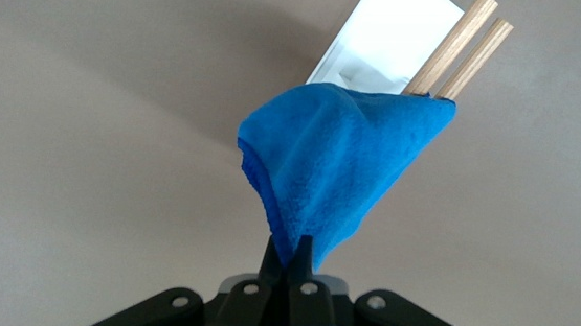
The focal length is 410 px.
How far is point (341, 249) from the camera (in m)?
0.51
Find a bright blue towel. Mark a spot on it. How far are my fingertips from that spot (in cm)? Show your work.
Where the fingertips would meet: pixel (289, 274), depth ≈ 16.4 cm
Bright blue towel: pixel (327, 147), depth ≈ 16.1 cm
Forward = object depth - fingertip depth = 16.1 - 16.4 = -0.3 cm
Right of the fingertips ≈ 1.5 cm
Down from the fingertips ≈ -5.2 cm
Distance = √(forward² + right² + down²) = √((-0.3)² + 1.5² + (-5.2)²) = 5.4 cm
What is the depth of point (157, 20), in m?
0.37
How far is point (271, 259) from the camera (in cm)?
14.0
